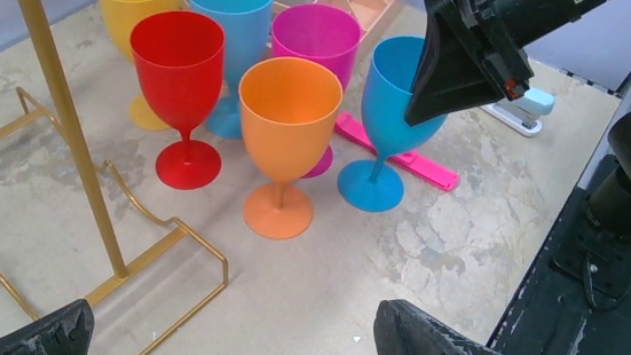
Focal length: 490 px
Q1. Could you work out how far sideways the hand has to go to line up with the orange cup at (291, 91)?
A1. right by 2.8 cm

Q2. How far is the orange cup beyond where the jaws currently end, along the gripper axis?
A2. about 30.5 cm

